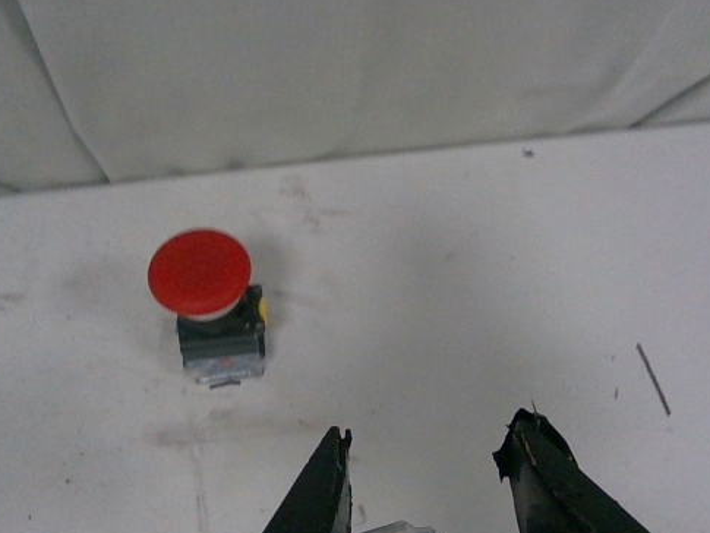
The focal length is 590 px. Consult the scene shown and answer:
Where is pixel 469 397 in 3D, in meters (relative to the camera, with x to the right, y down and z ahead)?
(0.055, 0.063, 0.277)

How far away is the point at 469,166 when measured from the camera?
359 mm

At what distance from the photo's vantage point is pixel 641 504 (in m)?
0.252

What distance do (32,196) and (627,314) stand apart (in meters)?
0.336

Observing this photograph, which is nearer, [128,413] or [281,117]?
[128,413]

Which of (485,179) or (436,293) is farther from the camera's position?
(485,179)

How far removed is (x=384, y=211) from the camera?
33.7cm

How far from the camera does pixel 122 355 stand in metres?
0.282

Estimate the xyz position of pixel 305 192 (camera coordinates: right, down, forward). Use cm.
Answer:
(-2.9, -4.3, 34.2)

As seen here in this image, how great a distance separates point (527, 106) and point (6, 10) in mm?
255

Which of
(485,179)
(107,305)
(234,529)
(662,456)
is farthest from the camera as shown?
(485,179)

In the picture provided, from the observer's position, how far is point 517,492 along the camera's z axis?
0.094 m

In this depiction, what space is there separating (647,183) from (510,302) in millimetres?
131

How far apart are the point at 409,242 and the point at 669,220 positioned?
0.158 m

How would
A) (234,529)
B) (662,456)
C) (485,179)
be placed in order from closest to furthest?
1. (234,529)
2. (662,456)
3. (485,179)

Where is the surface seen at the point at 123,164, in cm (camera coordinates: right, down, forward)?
(-12.6, -5.5, 32.1)

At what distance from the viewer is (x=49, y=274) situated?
1.003 feet

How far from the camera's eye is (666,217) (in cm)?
34.5

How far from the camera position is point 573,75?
31.7cm

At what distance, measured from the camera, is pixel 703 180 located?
363mm

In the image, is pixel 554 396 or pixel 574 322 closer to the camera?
pixel 554 396

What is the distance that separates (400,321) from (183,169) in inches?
5.99

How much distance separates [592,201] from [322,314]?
178 mm
